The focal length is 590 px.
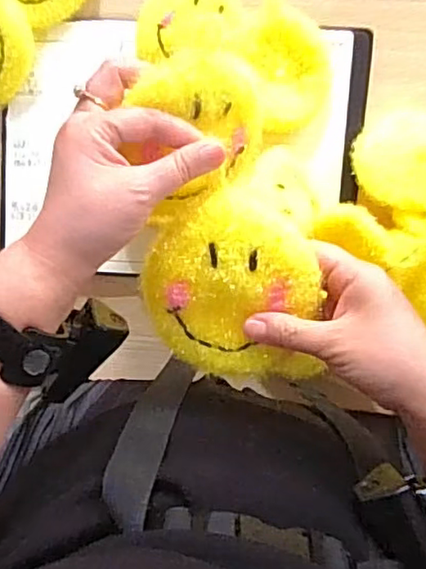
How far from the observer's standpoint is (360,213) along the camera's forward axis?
0.54 meters

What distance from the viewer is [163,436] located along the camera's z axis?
37.3cm

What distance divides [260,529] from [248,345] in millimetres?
106

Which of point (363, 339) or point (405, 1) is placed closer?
point (363, 339)

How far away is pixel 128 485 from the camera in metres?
0.34

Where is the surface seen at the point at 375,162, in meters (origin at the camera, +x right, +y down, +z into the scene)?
(0.147, -0.110, 0.551)

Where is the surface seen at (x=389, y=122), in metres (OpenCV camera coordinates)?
(0.165, -0.152, 0.573)

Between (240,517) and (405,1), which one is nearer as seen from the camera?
(240,517)

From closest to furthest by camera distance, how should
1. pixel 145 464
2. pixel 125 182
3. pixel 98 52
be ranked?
pixel 125 182 → pixel 145 464 → pixel 98 52

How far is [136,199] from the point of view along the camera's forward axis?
32.3 centimetres

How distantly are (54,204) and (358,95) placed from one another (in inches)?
15.20

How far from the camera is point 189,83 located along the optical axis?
340mm

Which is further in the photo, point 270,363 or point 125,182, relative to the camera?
point 270,363

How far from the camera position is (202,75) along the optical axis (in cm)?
34.2

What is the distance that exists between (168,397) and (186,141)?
178 mm

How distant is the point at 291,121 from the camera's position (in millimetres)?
579

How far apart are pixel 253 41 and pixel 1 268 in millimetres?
357

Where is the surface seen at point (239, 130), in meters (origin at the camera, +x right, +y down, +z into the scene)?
(0.017, -0.098, 0.380)

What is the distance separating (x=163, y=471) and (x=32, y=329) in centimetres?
11.6

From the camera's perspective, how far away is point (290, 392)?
1.696 ft

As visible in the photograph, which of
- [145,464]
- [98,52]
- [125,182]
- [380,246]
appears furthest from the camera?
[98,52]

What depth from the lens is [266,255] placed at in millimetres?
354

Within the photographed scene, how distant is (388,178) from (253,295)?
0.815ft
